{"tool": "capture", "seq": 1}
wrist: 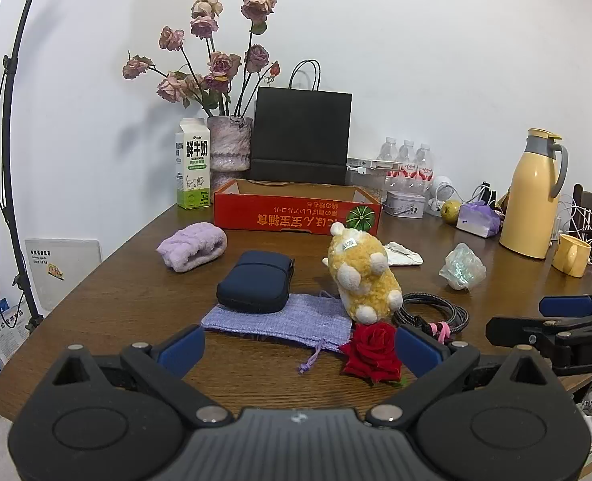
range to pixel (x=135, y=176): 84.3 cm
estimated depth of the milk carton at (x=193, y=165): 69.8 cm
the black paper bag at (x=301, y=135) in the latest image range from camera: 75.0 cm
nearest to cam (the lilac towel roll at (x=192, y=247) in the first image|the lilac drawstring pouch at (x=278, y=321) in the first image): the lilac drawstring pouch
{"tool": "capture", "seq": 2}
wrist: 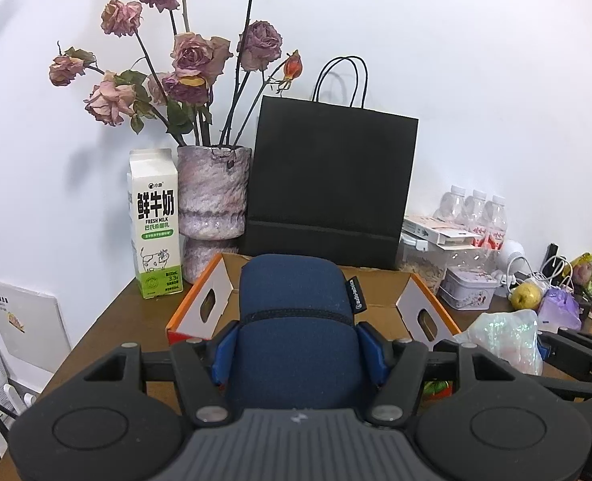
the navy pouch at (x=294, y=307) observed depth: 13.8 cm
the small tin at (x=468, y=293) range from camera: 49.6 cm
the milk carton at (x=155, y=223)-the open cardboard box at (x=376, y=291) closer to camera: the milk carton
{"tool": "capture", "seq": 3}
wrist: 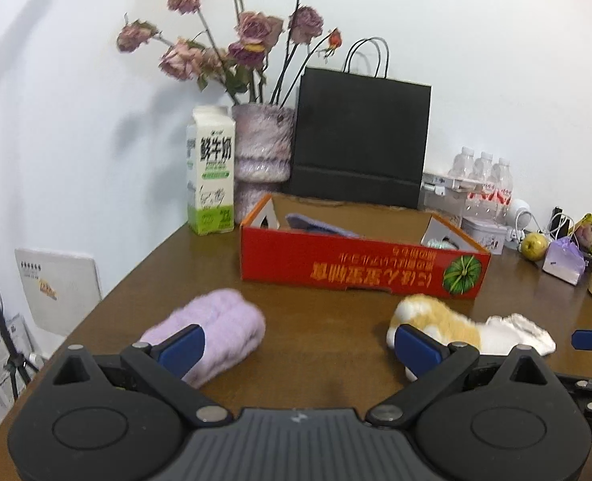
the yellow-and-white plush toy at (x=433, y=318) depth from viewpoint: 21.1 cm
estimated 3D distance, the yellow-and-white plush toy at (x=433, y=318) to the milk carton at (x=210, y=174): 42.3 cm
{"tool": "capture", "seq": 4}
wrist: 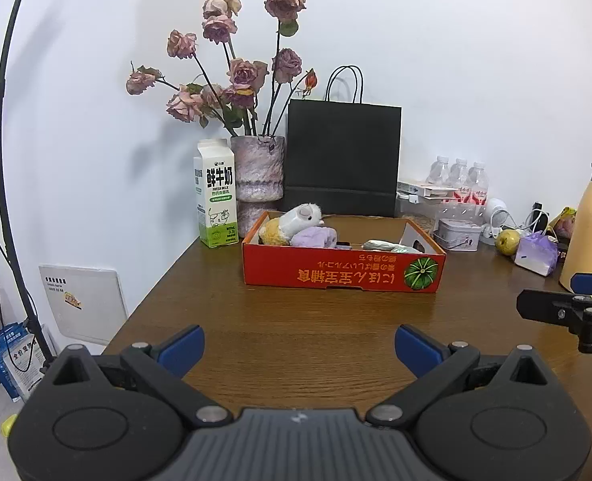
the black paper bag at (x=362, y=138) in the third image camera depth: 53.0 cm
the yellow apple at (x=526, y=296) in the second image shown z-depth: 47.3 cm
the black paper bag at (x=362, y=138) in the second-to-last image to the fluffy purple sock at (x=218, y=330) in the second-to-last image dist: 45.3 cm
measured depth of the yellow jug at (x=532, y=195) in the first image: 52.8 cm
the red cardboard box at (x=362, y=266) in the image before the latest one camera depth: 34.9 cm
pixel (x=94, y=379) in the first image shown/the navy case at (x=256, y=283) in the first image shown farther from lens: the navy case at (x=256, y=283) in the first image shown
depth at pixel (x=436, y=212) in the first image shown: 89.5 cm
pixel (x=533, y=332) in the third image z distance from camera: 25.1 cm
